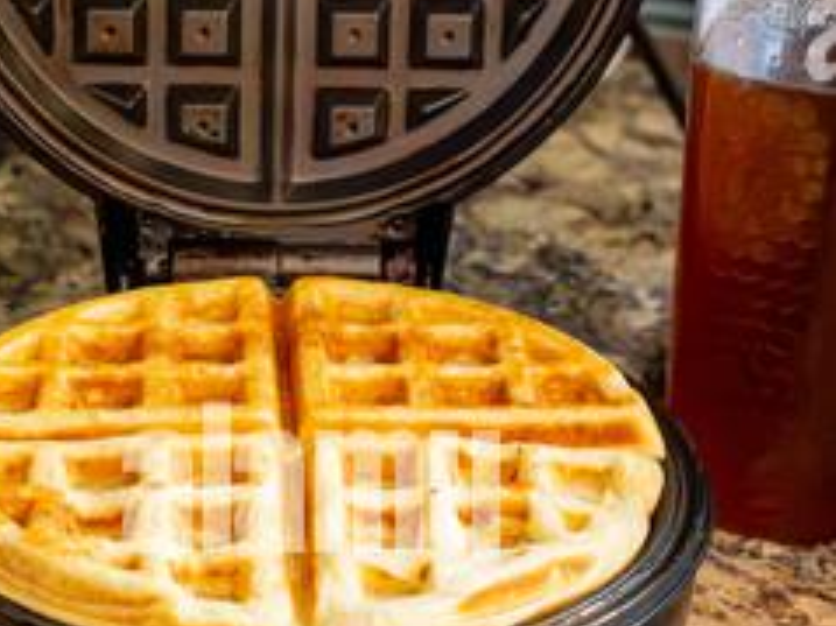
In the real world, the longest dimension of the waffle iron hinge is about 9 cm.
